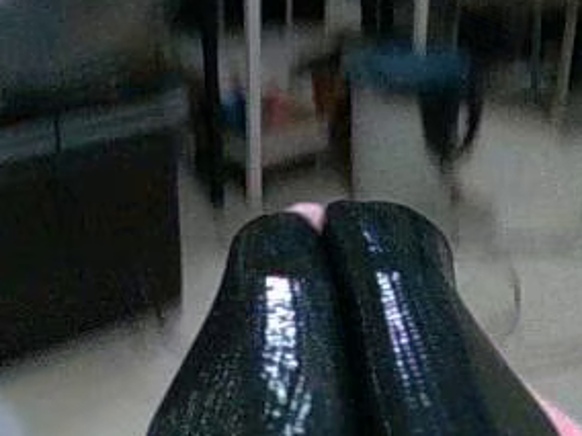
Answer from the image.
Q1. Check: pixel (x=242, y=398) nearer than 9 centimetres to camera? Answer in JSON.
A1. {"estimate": true}

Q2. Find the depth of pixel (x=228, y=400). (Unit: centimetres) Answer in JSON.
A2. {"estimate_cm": 6.3}

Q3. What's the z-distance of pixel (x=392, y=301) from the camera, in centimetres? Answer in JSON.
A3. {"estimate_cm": 7.2}

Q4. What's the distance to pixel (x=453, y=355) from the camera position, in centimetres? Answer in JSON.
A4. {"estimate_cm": 6.7}

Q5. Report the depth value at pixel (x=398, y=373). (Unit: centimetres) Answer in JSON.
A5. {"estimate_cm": 6.5}

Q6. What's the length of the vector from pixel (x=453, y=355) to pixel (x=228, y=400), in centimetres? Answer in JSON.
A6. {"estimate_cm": 1.8}

